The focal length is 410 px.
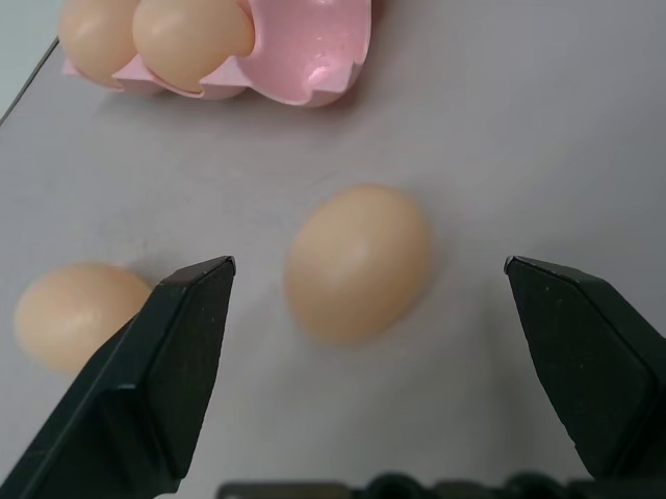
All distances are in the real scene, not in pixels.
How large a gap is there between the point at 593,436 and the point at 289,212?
11.0cm

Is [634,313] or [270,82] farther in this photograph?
[270,82]

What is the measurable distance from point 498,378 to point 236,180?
0.386 ft

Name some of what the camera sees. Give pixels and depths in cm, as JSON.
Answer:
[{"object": "pink carton", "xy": [313, 53], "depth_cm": 16.0}]

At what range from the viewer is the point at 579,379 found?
7.4 centimetres

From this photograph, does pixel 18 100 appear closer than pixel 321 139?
No

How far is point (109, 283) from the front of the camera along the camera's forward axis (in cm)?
13.4

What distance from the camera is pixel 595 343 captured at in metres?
0.07

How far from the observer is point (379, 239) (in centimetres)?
10.6

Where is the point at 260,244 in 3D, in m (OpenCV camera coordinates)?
(-0.026, -0.003, 0.148)

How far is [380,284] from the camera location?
0.11m

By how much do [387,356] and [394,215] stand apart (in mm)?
41

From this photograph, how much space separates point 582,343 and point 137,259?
6.09 inches

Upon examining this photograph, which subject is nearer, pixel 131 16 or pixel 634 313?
pixel 634 313

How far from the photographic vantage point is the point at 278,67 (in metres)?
0.16

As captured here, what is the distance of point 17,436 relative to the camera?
6.07 inches

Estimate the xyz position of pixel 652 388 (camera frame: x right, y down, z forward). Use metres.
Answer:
(0.046, 0.020, 0.058)

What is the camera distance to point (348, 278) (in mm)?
104
